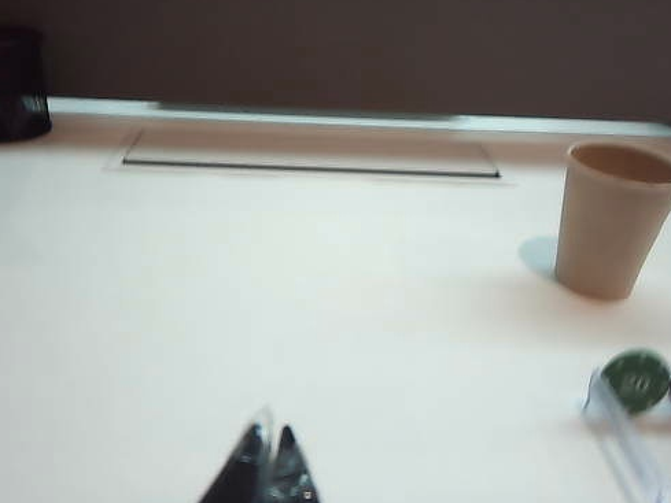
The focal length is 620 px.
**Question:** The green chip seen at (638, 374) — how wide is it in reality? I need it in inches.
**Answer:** 1.1 in

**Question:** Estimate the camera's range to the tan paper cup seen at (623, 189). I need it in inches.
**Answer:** 15.3 in

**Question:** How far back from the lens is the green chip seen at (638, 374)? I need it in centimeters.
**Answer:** 32.7 cm

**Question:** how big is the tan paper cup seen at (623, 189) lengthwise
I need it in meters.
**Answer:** 0.108 m

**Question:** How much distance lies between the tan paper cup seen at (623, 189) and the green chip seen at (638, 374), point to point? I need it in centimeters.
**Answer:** 11.7 cm

